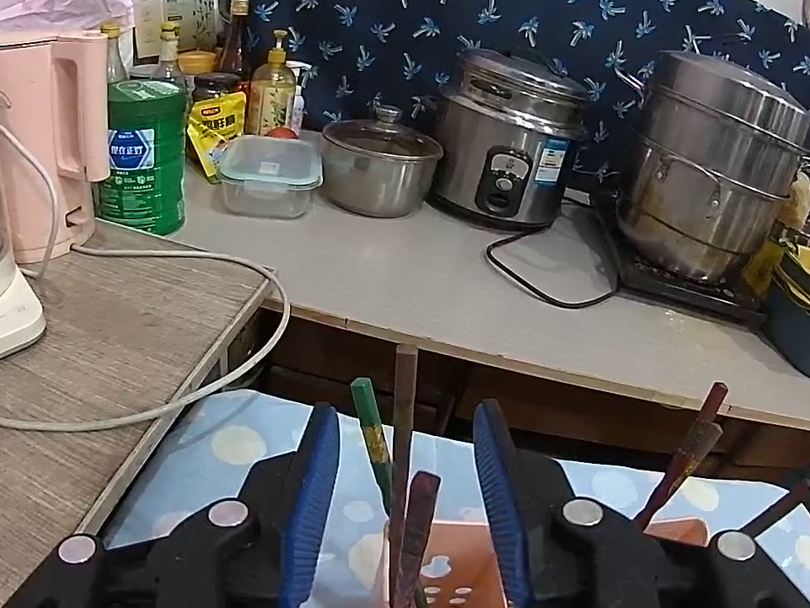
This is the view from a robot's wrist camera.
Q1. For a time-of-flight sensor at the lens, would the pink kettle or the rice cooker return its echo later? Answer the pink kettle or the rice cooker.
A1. the rice cooker

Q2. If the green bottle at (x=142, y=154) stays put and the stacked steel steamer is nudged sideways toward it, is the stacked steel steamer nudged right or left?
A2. left

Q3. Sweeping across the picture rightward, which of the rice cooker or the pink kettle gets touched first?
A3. the pink kettle

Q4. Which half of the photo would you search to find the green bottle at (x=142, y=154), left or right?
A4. left

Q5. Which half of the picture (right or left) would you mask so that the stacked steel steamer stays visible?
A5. left

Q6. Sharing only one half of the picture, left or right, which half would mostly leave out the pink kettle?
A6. right

